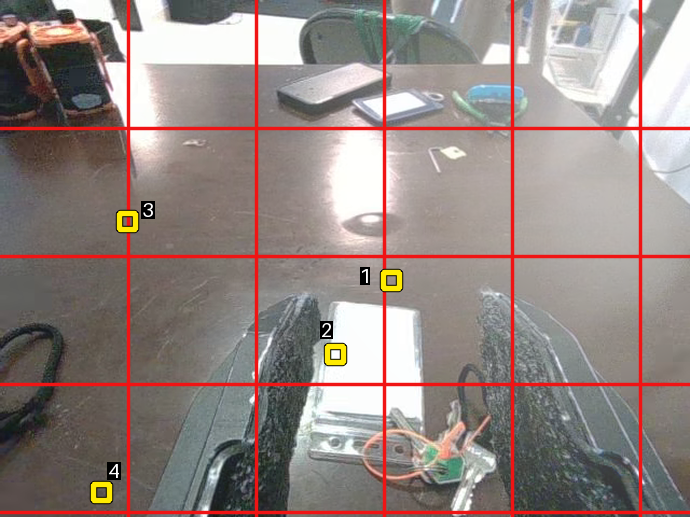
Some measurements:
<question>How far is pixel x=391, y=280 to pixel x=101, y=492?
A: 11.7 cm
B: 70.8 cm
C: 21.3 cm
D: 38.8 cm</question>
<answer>C: 21.3 cm</answer>
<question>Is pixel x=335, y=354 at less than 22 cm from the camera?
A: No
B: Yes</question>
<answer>A: No</answer>
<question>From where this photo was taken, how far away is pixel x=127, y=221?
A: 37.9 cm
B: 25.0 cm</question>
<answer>A: 37.9 cm</answer>
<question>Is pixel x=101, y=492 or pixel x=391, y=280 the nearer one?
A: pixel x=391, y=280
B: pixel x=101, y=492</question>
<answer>B: pixel x=101, y=492</answer>
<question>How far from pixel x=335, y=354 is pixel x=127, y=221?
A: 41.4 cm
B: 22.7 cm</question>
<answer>B: 22.7 cm</answer>
